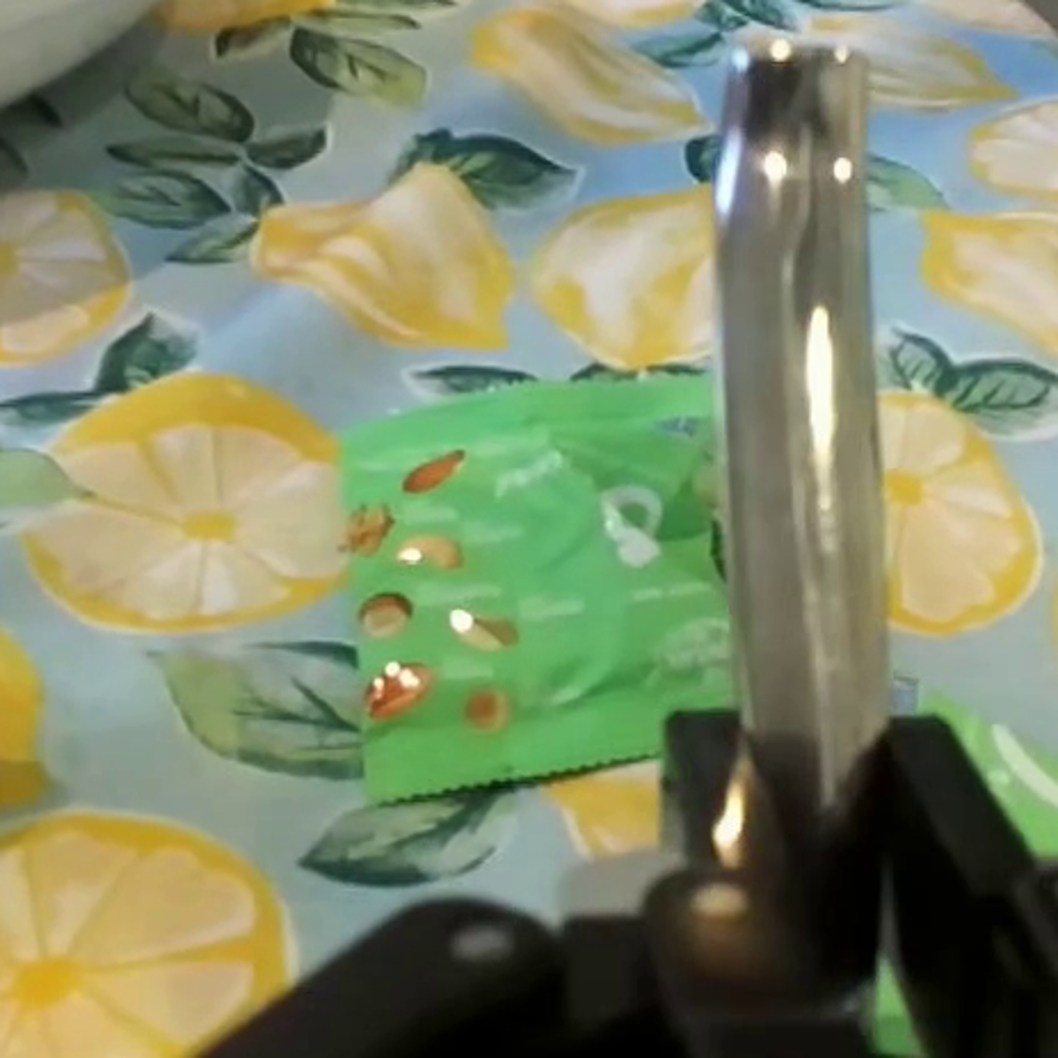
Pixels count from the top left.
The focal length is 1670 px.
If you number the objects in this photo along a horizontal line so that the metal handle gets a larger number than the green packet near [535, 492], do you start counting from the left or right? left
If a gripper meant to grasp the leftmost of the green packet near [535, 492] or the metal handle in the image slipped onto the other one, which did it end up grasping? the metal handle
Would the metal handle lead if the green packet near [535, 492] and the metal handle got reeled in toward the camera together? yes
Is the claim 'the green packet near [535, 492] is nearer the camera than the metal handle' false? yes
